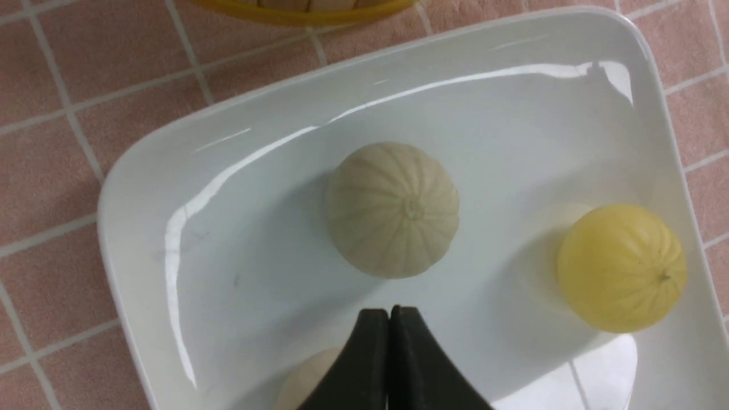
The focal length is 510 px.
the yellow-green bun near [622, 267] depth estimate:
20cm
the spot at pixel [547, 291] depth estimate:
24cm
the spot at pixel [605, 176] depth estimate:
24cm
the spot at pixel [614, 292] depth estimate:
20cm
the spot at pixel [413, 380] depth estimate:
8cm
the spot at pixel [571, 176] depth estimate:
24cm
